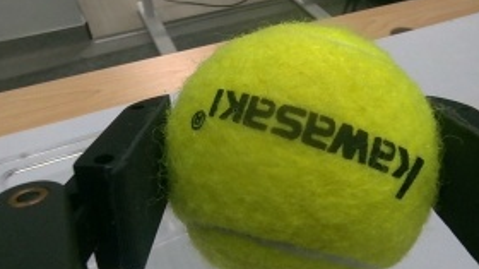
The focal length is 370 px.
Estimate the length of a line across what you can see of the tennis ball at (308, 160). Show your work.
Physical span ≈ 6.7 cm
Edges: (165, 160), (438, 160)
Span in the image = 438 − 165 = 273 px
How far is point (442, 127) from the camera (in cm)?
9.7
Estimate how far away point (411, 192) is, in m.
0.083
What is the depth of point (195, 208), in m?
0.086
